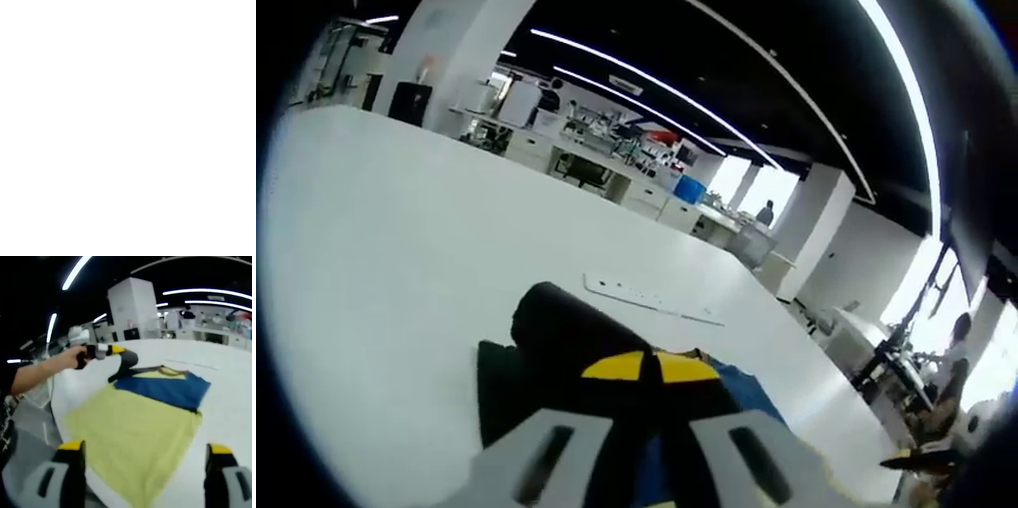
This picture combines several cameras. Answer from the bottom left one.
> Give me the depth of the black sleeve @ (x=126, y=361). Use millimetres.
388
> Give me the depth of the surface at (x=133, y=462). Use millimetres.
169
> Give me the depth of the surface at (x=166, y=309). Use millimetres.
4424
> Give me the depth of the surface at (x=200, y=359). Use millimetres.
473
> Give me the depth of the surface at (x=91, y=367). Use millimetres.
749
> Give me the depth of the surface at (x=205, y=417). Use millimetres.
193
